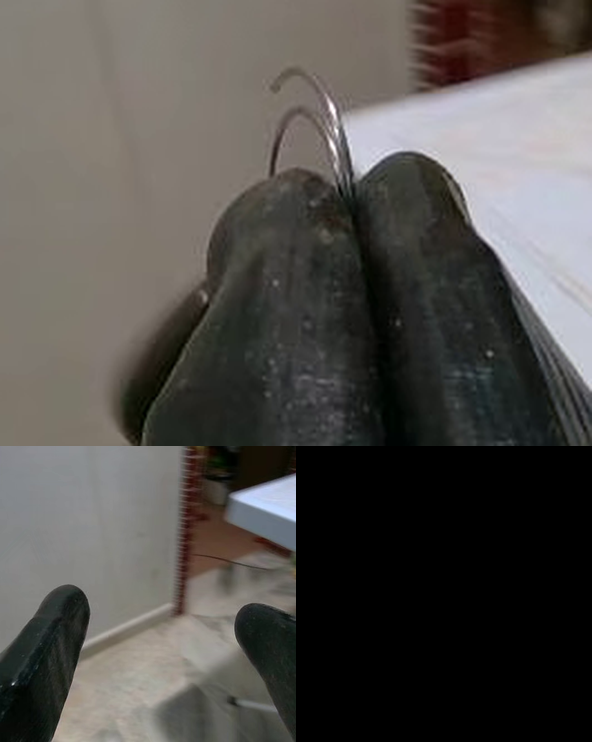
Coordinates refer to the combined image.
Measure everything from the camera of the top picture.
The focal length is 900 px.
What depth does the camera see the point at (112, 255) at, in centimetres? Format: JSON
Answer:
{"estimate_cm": 88.2}
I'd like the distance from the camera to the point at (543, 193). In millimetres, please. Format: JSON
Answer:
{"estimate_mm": 373}
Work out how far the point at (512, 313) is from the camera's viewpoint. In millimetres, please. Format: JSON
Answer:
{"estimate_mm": 70}
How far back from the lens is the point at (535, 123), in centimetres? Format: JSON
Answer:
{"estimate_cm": 42.7}
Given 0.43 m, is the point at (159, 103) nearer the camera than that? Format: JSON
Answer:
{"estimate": false}
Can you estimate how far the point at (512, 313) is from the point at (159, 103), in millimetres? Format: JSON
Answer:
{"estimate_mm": 785}
